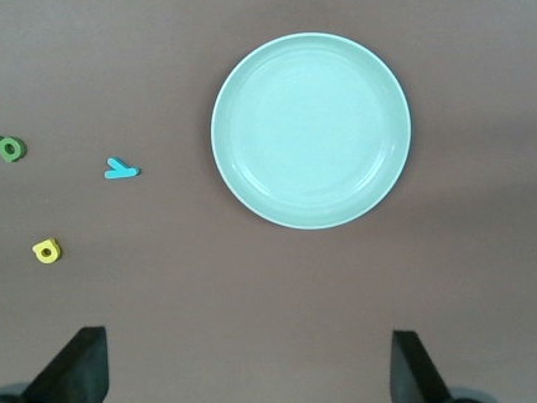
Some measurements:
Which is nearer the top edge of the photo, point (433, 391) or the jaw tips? the jaw tips
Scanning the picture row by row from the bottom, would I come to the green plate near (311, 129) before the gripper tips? no
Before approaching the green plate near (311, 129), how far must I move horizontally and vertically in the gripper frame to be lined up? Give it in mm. right 41 millimetres and up 58 millimetres
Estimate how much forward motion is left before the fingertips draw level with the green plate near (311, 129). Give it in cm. 34.5 centimetres
